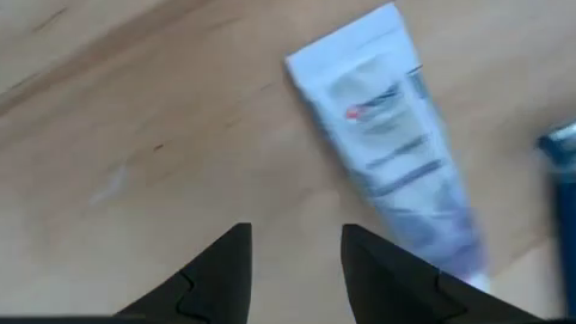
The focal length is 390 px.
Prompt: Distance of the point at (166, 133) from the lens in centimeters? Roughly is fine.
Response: It's roughly 11 centimeters from the lens.

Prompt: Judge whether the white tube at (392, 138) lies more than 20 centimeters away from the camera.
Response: No.

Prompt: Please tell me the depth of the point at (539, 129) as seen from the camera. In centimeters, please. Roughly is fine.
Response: The point at (539, 129) sits about 14 centimeters away.

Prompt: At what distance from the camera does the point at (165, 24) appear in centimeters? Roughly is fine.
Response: It's 10 centimeters away.

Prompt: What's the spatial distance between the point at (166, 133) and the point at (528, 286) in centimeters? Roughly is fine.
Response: approx 15 centimeters

